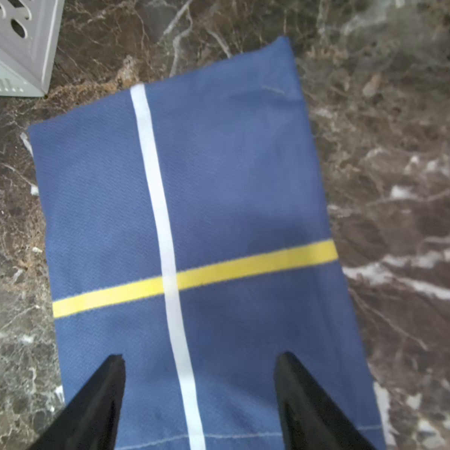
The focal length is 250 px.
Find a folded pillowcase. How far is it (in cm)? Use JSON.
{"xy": [228, 187], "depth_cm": 13.9}
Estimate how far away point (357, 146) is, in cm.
13.5
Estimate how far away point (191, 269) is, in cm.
14.0
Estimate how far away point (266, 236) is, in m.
0.134
